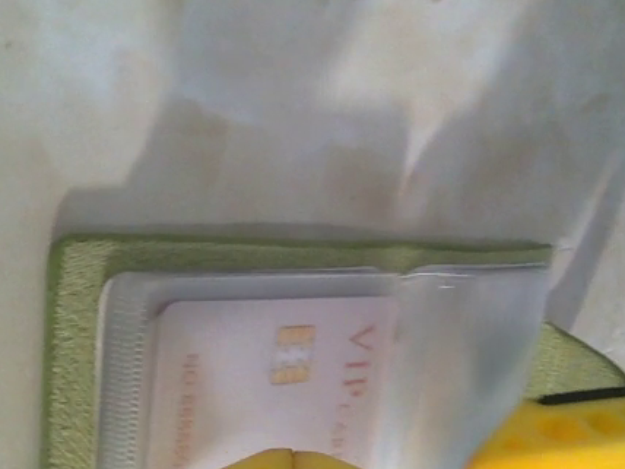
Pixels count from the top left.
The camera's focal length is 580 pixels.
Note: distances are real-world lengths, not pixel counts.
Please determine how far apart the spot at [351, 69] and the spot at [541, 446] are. I get 93 mm.
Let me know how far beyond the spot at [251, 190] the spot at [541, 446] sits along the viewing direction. Around 20 mm, I think.
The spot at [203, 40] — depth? 97 mm or so.
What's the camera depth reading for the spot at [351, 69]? The camera is 120 mm from the spot at [351, 69].
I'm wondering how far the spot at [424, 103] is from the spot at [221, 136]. Around 57 mm, point to point.
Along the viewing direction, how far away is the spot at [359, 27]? It's about 119 mm away.
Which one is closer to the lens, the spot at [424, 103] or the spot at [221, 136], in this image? That would be the spot at [221, 136].
